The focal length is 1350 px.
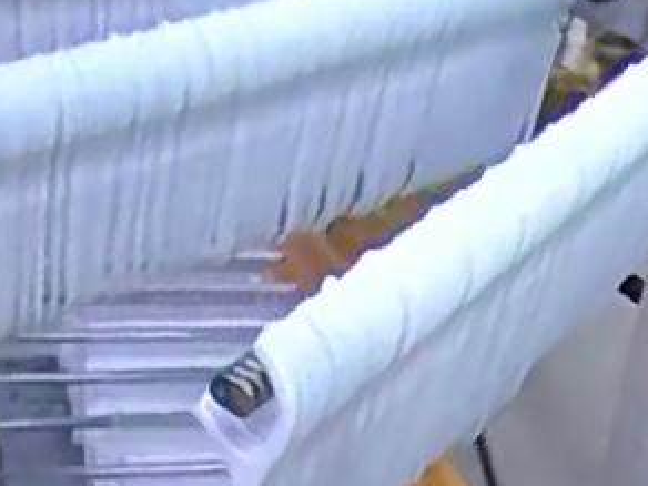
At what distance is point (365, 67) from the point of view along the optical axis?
0.343 m

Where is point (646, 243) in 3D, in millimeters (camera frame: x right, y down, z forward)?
(82, 0, 346)

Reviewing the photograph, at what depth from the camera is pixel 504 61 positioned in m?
0.382

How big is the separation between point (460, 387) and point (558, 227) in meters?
0.037

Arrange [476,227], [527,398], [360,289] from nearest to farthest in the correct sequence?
[360,289] < [476,227] < [527,398]

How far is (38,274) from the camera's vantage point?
30.9 cm

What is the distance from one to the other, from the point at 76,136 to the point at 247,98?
4.6 centimetres

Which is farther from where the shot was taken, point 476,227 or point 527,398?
point 527,398

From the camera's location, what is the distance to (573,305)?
1.048 ft

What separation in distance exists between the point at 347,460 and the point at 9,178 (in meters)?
0.100

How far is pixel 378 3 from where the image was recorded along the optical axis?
0.341m

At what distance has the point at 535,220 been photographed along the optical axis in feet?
0.843

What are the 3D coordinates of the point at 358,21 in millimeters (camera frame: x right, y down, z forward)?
(8, -55, 336)

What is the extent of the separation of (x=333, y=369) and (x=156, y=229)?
0.432 feet

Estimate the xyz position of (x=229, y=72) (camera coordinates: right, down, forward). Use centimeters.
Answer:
(-2.2, -3.9, 31.2)

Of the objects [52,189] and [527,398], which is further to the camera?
[527,398]

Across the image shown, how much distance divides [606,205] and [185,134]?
96 millimetres

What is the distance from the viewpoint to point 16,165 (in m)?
0.282

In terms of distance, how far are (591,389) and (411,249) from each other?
0.445 m

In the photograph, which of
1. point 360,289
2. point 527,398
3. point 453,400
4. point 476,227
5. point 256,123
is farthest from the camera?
point 527,398

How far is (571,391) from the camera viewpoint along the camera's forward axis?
0.653 m

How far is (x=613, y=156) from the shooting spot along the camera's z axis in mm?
281

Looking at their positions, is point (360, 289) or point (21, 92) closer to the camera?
point (360, 289)
